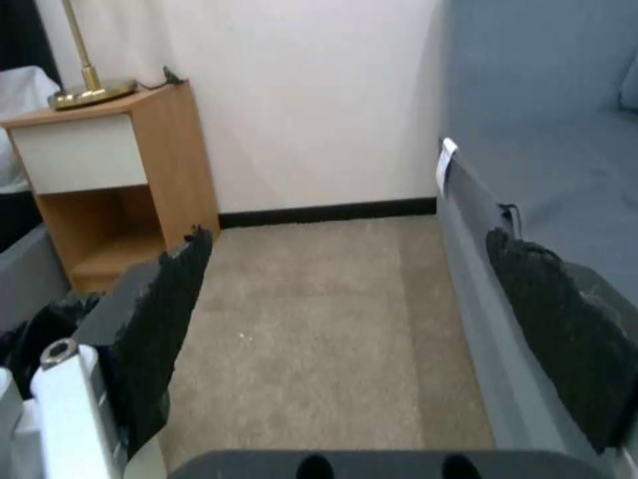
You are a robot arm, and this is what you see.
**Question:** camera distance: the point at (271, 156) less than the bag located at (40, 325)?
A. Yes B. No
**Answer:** B.

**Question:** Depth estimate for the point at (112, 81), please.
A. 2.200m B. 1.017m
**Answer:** B.

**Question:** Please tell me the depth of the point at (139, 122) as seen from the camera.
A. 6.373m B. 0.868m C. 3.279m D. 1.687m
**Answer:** B.

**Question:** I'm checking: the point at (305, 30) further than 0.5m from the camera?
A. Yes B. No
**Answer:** A.

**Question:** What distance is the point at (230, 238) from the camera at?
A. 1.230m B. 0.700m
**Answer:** A.

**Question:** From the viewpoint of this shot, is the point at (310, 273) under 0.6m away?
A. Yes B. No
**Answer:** B.

